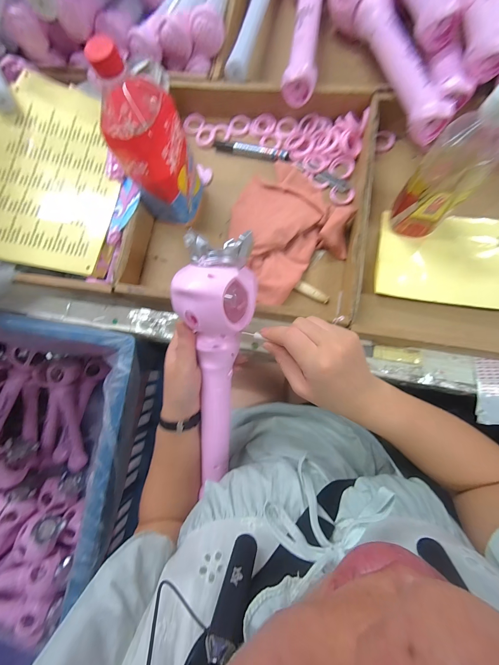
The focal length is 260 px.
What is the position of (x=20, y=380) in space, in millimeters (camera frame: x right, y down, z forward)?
(-620, 131, 698)

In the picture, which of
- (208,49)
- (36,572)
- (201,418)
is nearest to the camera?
(201,418)

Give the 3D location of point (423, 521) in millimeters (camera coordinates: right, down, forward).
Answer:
(151, 164, 223)

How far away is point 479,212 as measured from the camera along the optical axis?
422mm

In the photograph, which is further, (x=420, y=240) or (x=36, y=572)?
(x=36, y=572)

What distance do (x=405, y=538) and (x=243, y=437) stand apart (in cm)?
25.5

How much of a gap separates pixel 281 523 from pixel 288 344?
161mm

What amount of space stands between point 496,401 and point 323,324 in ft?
1.040

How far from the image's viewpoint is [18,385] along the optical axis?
698 mm

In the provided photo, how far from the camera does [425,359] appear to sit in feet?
1.241

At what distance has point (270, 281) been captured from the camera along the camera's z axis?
38.2cm

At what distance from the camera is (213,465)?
34.0 centimetres

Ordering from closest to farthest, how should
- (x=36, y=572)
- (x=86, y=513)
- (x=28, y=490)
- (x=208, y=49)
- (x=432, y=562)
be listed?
1. (x=432, y=562)
2. (x=86, y=513)
3. (x=208, y=49)
4. (x=36, y=572)
5. (x=28, y=490)

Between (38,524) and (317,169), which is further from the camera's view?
(38,524)

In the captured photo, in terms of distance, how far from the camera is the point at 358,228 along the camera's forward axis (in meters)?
0.367

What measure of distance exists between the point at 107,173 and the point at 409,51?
482mm

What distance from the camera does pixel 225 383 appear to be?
0.305 m

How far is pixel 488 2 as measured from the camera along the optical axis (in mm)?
313

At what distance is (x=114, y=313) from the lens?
43.6cm

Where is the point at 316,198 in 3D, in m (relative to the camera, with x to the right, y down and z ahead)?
(0.104, -0.209, 0.401)

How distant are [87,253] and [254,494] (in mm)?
419

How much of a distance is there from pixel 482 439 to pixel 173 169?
19.46 inches

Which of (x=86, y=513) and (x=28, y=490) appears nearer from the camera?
(x=86, y=513)
